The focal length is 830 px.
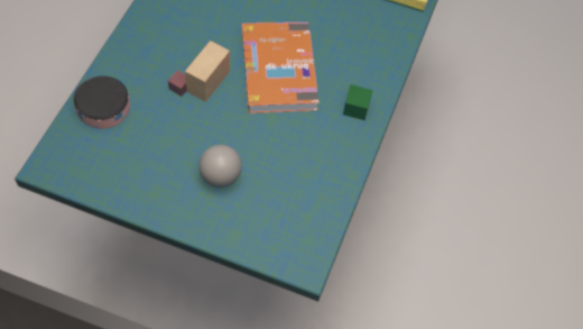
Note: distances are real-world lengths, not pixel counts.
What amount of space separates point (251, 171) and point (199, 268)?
0.763 m

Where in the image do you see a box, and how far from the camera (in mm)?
(207, 71), 1370 mm

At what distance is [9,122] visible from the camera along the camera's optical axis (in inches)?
87.61

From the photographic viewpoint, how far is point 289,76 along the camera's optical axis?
4.665ft

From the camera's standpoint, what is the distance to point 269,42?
145.4 cm

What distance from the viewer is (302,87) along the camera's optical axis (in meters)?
1.414

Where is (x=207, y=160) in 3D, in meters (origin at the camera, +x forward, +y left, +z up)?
(1.294, 0.127, 0.007)

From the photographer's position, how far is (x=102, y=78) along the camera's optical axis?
1.384 m

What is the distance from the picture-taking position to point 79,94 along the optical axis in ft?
4.479

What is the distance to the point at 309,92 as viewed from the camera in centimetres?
140.9

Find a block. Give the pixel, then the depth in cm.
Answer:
[358,102], 138.7 cm

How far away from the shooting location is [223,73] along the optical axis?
1.423m

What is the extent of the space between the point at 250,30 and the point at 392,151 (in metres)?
0.888

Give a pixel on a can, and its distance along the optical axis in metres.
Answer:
(102,102), 1.361 metres

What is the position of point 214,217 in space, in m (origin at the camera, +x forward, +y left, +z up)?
(1.315, 0.119, -0.082)

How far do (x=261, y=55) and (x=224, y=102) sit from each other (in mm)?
105
